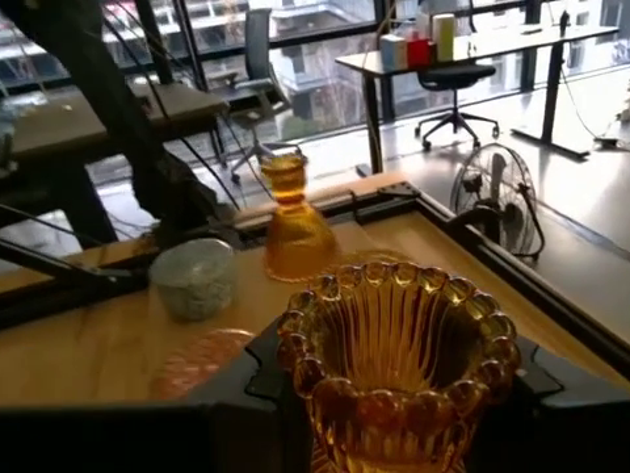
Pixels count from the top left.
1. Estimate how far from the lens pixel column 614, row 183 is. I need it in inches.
In camera coordinates, pixel column 614, row 183 has a depth of 96.6 in.
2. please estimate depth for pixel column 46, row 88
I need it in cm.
Looking through the camera, pixel column 46, row 88 is about 306.5 cm away.
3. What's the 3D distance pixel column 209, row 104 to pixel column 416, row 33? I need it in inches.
The straight-line distance between pixel column 209, row 104 and pixel column 416, row 33 is 64.2 in.
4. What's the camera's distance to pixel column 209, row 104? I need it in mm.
In camera coordinates, pixel column 209, row 104 has a depth of 1044 mm.
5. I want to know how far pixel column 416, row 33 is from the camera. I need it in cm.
Pixel column 416, row 33 sits 224.4 cm from the camera.
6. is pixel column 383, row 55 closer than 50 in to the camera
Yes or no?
no
